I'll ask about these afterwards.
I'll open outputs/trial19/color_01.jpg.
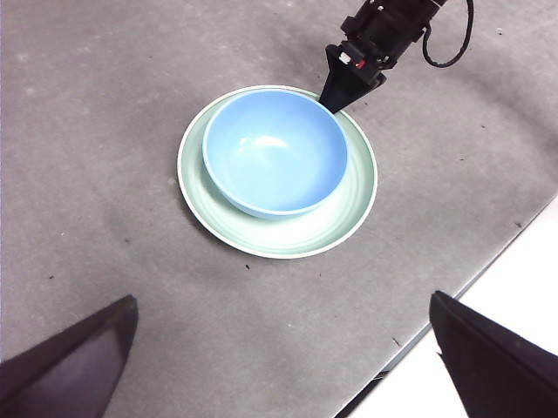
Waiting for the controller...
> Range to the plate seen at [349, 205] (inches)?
17.4
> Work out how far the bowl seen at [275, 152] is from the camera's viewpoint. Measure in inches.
18.2
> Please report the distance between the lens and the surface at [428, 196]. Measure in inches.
18.6
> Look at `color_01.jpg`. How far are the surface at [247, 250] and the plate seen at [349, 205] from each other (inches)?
5.1
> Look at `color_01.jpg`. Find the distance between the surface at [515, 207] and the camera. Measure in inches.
18.8
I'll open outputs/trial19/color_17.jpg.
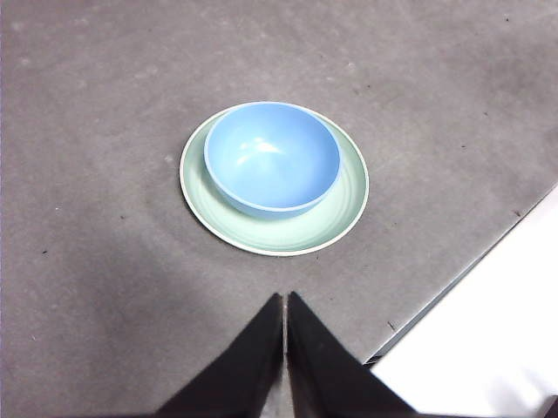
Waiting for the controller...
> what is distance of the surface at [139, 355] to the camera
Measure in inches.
13.0
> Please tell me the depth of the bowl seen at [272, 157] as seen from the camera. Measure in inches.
17.6
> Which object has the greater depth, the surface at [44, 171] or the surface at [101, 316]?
surface at [44, 171]
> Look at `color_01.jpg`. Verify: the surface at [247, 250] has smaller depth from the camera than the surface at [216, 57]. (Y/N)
Y
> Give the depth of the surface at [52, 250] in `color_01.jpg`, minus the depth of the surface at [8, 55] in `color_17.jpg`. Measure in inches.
-4.1
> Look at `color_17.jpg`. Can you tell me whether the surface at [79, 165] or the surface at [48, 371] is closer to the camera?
surface at [48, 371]
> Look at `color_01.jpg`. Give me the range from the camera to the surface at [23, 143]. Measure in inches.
17.8
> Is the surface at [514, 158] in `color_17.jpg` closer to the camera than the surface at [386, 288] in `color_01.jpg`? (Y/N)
N
